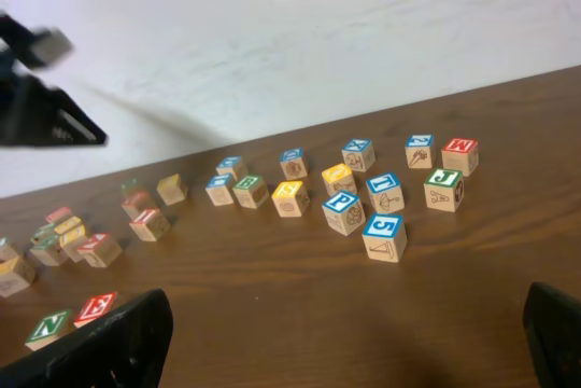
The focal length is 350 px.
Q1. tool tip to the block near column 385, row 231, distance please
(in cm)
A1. 21.2

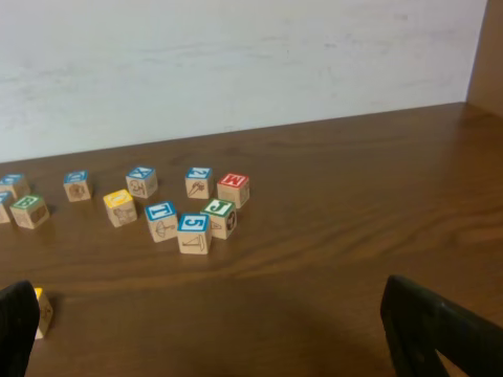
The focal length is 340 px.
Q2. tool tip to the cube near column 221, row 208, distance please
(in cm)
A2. 27.5

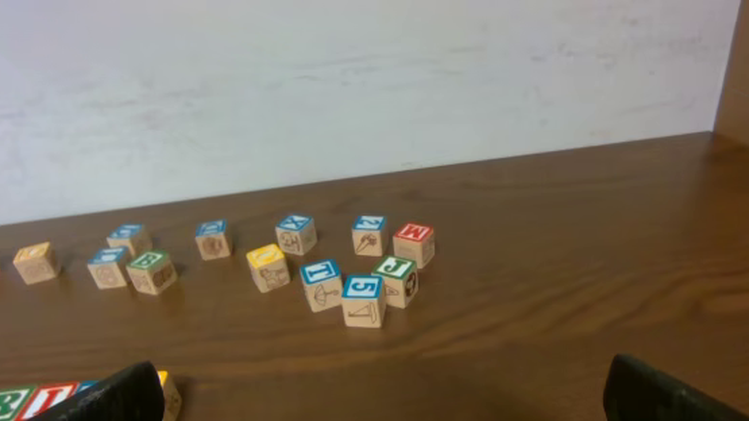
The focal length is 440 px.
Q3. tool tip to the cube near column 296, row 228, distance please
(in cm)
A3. 36.2

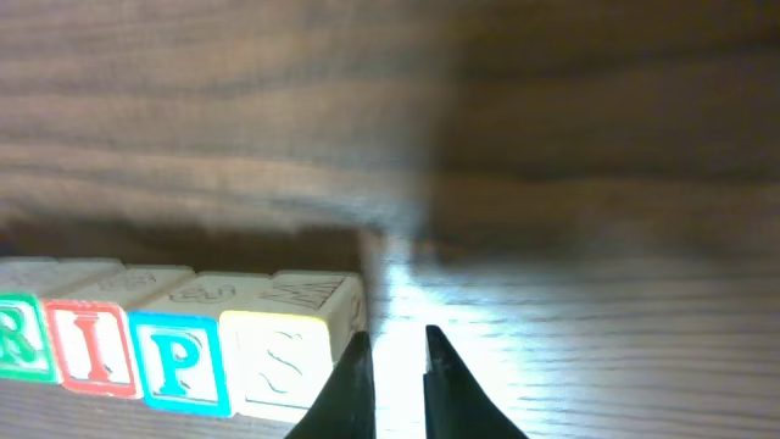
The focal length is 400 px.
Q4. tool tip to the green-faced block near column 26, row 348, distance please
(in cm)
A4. 11.3

